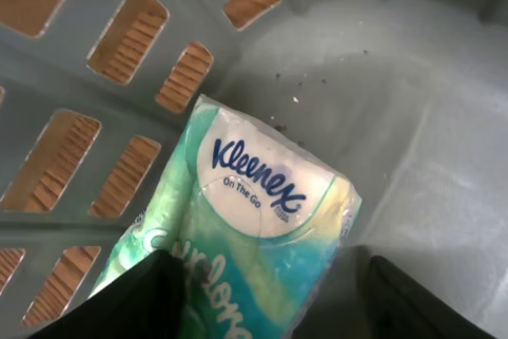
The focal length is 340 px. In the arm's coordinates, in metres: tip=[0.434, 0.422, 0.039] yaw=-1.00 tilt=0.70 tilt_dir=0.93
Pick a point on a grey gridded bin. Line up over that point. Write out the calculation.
Grey gridded bin: pixel (455, 117)
Where the gripper would land: (268, 271)
Offset right in the image ≈ 0.053 m
Offset up in the image ≈ 0.044 m
Image right, in the arm's axes = (cos(yaw), sin(yaw)) = (cos(-1.00), sin(-1.00)) = (0.540, -0.841)
Image up, in the arm's axes = (-sin(yaw), cos(yaw)) = (0.841, 0.540)
Move = offset right × image right + offset up × image up = 0.053 × (0.540, -0.841) + 0.044 × (0.841, 0.540) = (0.066, -0.021) m
New position = tip + move = (0.434, 0.422) + (0.066, -0.021) = (0.500, 0.401) m
Length of the move = √(0.066² + (-0.021)²) = 0.069 m
Lined up to begin with (within 0.02 m)? 0.069 ≥ 0.02, so no
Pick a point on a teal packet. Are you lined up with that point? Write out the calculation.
Teal packet: pixel (252, 210)
Where the gripper would land: (268, 271)
Offset right in the image ≈ 0.002 m
Offset up in the image ≈ 0.016 m
Image right, in the arm's axes = (cos(yaw), sin(yaw)) = (cos(-1.00), sin(-1.00)) = (0.540, -0.841)
Image up, in the arm's axes = (-sin(yaw), cos(yaw)) = (0.841, 0.540)
Move = offset right × image right + offset up × image up = 0.002 × (0.540, -0.841) + 0.016 × (0.841, 0.540) = (0.015, 0.007) m
New position = tip + move = (0.434, 0.422) + (0.015, 0.007) = (0.449, 0.429) m
Length of the move = √(0.015² + 0.007²) = 0.017 m
Lined up (within 0.02 m)? 0.017 < 0.02, so yes
